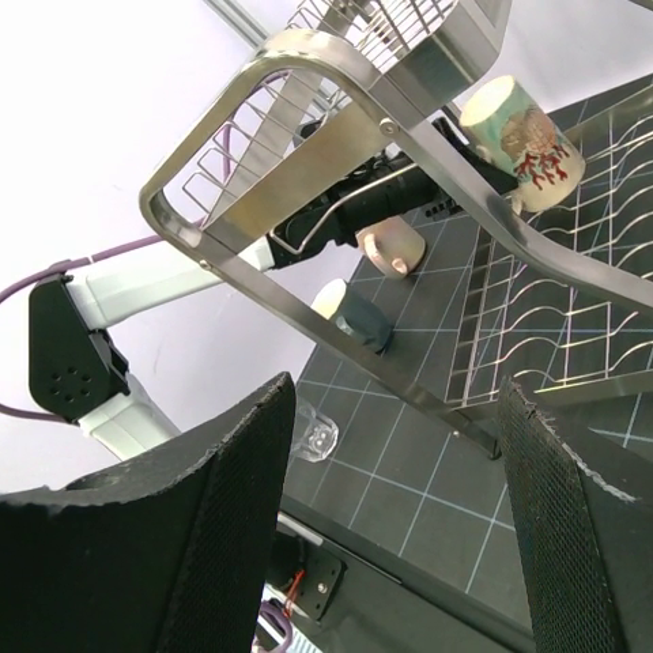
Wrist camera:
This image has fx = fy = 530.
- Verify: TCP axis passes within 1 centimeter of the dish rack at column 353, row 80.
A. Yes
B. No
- B. No
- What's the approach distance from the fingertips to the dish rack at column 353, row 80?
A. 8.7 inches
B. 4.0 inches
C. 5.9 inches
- C. 5.9 inches
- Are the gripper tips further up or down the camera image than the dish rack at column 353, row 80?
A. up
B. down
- B. down
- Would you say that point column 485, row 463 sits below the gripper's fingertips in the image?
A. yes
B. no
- A. yes
